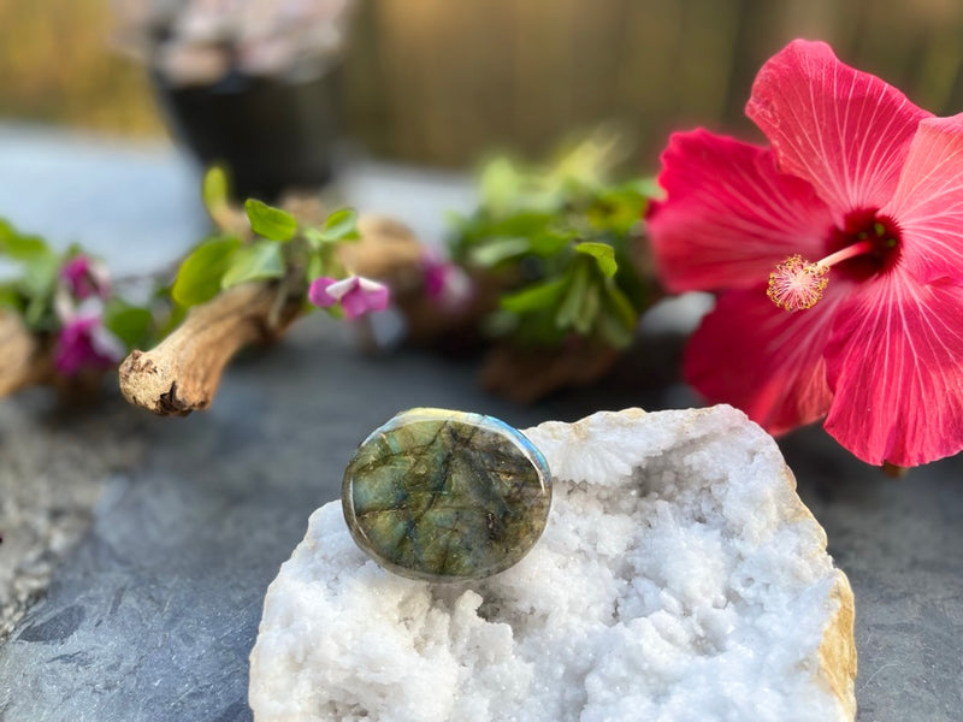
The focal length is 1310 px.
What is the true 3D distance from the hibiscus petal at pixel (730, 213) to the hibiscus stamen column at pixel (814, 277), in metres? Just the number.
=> 0.041
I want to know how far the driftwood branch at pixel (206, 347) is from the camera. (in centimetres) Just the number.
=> 40.9
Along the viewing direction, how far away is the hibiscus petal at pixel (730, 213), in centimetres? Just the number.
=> 40.4
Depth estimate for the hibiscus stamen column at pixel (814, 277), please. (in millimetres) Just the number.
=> 374
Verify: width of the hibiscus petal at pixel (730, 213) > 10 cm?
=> Nope
